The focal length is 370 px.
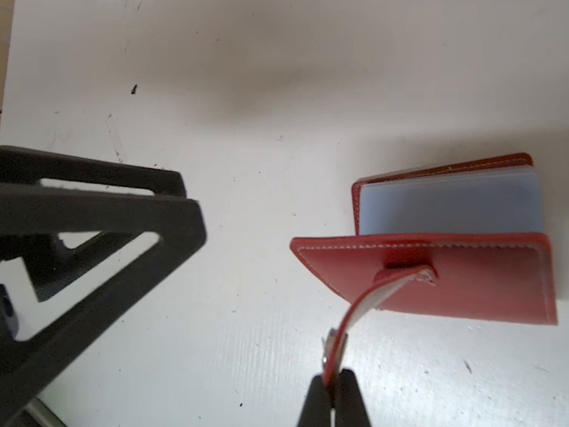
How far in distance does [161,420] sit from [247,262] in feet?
0.537

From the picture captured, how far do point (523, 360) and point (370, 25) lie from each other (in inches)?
7.84

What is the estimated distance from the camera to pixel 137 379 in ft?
1.200

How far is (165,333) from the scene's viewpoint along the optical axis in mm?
342

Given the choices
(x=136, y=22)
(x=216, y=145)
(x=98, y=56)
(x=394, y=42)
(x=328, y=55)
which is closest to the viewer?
(x=394, y=42)

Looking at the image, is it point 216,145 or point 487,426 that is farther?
point 216,145

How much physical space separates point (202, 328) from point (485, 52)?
0.898 feet

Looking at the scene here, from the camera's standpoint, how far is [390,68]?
21.7 centimetres

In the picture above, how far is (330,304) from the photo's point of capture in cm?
24.3

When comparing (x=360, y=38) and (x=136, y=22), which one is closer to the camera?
(x=360, y=38)

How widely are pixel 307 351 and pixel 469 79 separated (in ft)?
0.619

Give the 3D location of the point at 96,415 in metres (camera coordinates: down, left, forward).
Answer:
(0.185, 0.184, 0.406)

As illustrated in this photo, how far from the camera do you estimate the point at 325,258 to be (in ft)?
0.539

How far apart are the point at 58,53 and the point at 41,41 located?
54mm

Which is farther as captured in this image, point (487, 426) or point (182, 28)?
point (182, 28)

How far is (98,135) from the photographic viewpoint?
409 millimetres

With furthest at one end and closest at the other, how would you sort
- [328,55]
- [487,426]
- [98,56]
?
1. [98,56]
2. [328,55]
3. [487,426]

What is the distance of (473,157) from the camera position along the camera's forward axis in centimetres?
19.0

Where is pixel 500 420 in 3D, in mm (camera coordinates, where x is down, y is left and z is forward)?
(99, -112, 185)

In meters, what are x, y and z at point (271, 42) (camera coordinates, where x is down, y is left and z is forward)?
(-0.121, 0.008, 0.272)

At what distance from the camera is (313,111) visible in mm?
250

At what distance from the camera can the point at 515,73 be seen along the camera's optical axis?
17.6cm

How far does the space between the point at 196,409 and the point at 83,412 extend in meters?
0.176
